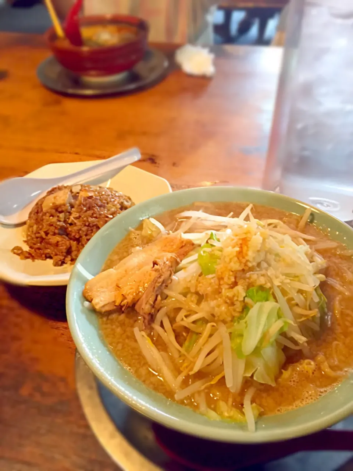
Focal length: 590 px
Input: What is the distance between the camera and the red lacquer bowl at pixel [102, 54], in cm?
Output: 97.5
Input: Which is farther away in this picture, point [135, 339] or the crumpled white napkin?
Output: crumpled white napkin
Input: From this vantage point, how far off is point [331, 310], in cm?
Output: 58.4
Input: Tell me the distance from the viewpoint to point [7, 390]. I need it in cm.
Output: 60.3
Input: Quick one: depth of point [350, 266], in cm?
Output: 61.1
Input: Distance, the red lacquer bowl at pixel [102, 54] to the crumpled white napkin at pixel [196, 60], in cm?
Output: 18.5
Input: Point [135, 339] from point [331, 310], distance, in cm?
Output: 19.4
